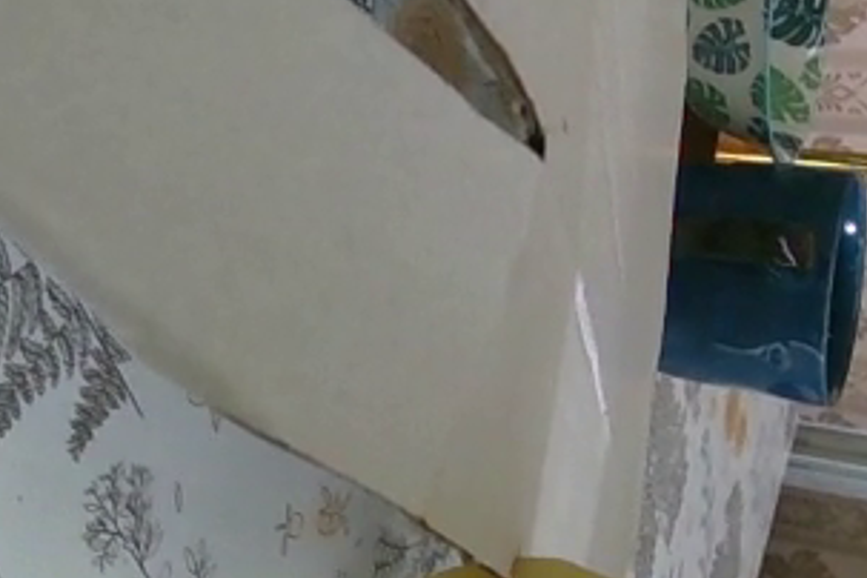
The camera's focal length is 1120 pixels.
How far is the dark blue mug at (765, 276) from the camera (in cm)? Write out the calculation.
True span ≈ 8.2 cm
Endpoints: (755, 390), (776, 168)
Apparent span = √((776 − 755)² + (390 − 168)²) = 223 px
Depth = focal length × true span ÷ apparent span = 1120 × 8.2 ÷ 223 = 41.2 cm
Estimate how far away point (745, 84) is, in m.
0.407
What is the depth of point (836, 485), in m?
0.920
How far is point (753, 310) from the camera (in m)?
0.389
